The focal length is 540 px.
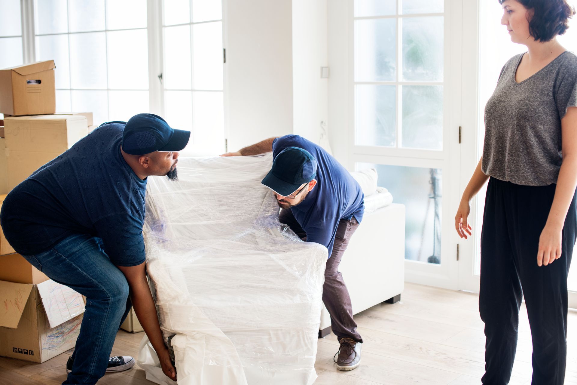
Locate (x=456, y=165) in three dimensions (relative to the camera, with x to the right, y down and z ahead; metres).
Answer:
(0.95, -0.15, 3.06)

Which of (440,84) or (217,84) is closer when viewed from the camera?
(440,84)

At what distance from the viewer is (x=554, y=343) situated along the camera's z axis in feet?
5.28

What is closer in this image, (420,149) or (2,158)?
(2,158)

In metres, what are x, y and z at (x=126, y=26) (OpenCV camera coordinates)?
(-1.20, -1.24, 4.02)

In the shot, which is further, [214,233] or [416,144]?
[416,144]

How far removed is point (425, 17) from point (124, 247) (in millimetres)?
2149

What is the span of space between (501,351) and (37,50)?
4.30 metres

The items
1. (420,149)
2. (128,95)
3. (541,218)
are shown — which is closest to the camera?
(541,218)

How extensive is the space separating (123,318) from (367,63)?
82.0 inches

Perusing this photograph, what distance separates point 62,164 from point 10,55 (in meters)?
3.48

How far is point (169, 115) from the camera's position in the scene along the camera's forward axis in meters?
3.91

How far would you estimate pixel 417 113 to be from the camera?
3.16 metres

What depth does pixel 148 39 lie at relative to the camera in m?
3.88

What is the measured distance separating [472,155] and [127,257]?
2.01 m

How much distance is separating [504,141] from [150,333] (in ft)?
4.36

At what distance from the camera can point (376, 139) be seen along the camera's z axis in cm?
333

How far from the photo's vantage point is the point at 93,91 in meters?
4.27

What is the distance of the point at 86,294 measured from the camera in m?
1.88

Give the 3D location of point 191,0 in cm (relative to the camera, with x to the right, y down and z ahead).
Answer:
(-65, -129, 365)

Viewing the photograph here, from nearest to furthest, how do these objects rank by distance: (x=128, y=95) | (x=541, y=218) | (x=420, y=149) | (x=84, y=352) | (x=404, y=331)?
(x=541, y=218), (x=84, y=352), (x=404, y=331), (x=420, y=149), (x=128, y=95)

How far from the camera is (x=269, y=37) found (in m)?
3.23

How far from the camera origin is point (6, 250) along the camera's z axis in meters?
2.22
